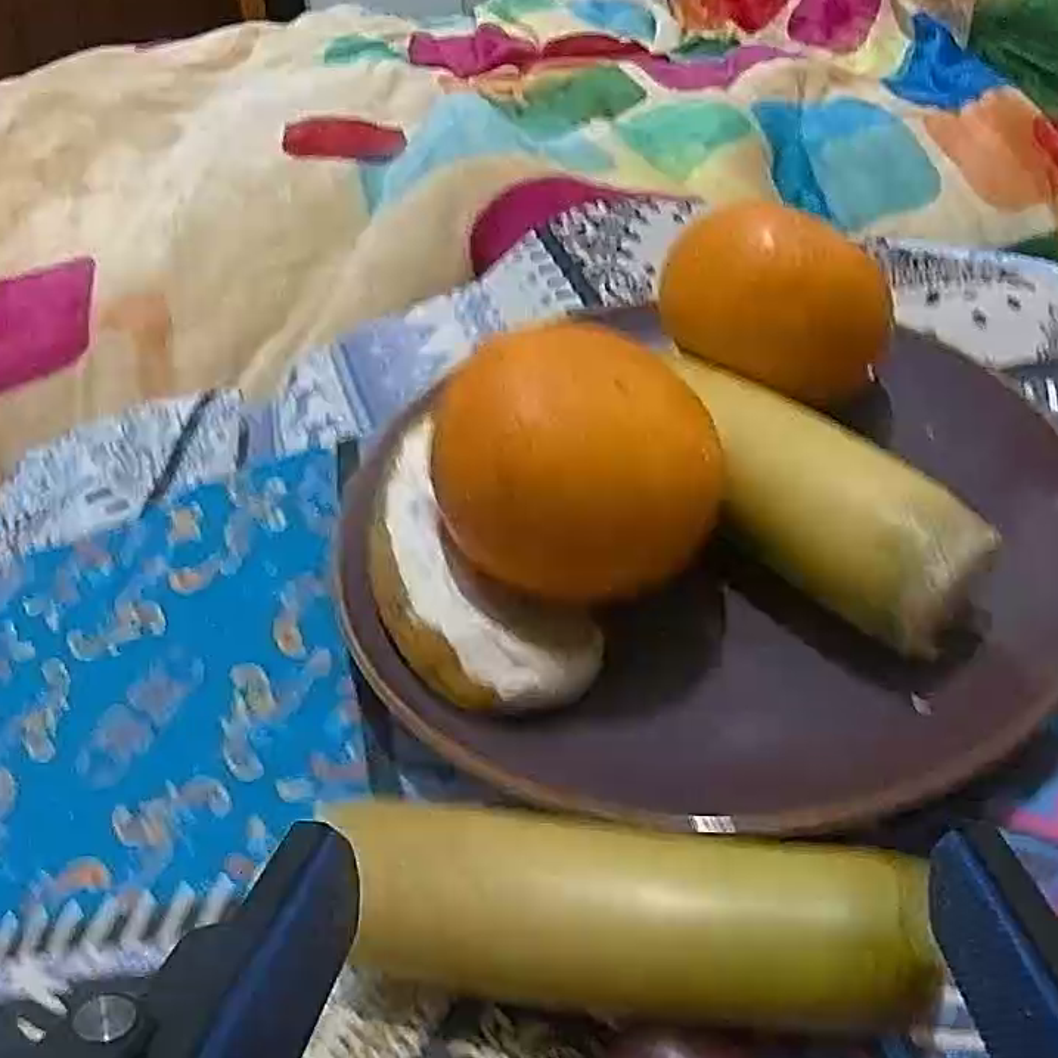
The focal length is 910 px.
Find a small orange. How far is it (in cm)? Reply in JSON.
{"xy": [770, 295], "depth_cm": 22.1}
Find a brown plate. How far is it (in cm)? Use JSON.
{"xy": [737, 707], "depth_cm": 19.3}
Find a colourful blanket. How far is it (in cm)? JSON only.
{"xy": [114, 227], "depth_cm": 43.9}
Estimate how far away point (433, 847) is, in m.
0.146
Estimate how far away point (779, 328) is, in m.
0.223
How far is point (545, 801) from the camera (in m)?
0.162
